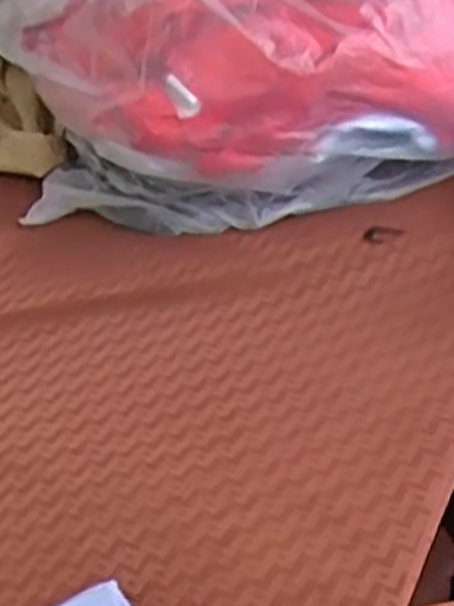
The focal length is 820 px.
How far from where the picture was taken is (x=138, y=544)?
56.9 centimetres

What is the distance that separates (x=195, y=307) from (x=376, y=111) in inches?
8.98

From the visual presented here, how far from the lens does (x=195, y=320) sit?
28.29 inches

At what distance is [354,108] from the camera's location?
0.658 metres

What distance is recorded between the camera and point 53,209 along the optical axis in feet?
2.592

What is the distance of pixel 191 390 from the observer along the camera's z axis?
666 millimetres

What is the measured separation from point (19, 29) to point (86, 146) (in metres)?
0.114

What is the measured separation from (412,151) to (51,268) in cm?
34.9

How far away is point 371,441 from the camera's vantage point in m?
0.595

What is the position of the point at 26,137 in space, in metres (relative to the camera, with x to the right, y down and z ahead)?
(-0.194, -0.162, 0.818)

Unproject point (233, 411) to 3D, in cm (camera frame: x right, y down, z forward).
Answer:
(0.5, 8.5, 64.2)

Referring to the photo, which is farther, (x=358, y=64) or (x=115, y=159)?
(x=115, y=159)

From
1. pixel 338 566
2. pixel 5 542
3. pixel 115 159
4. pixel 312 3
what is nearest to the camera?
pixel 338 566

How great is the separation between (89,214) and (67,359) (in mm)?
164

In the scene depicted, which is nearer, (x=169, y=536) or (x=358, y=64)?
(x=169, y=536)

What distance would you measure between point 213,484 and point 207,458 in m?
0.026

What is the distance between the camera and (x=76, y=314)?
0.743m

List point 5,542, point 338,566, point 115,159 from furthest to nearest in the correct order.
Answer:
point 115,159 > point 5,542 > point 338,566

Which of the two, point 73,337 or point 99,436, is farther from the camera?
point 73,337

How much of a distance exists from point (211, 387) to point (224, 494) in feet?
0.344

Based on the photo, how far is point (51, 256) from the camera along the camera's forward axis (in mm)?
787

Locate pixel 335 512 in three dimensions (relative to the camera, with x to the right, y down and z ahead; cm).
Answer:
(7.4, 14.4, 55.8)

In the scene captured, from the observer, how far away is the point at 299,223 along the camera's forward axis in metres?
0.747
